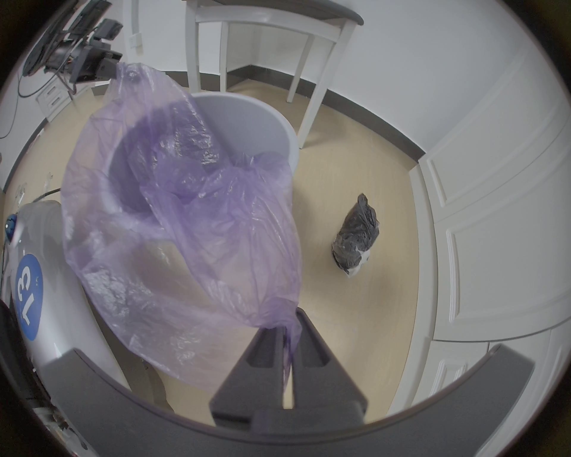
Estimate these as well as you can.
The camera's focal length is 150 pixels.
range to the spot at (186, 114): 0.147m
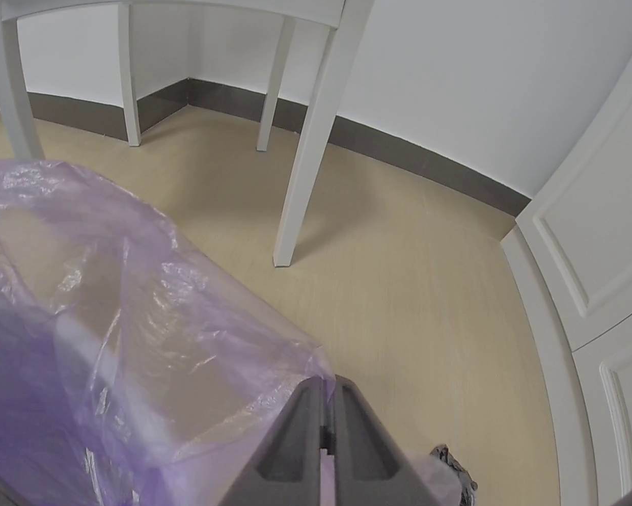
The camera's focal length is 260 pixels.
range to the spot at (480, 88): 0.577m
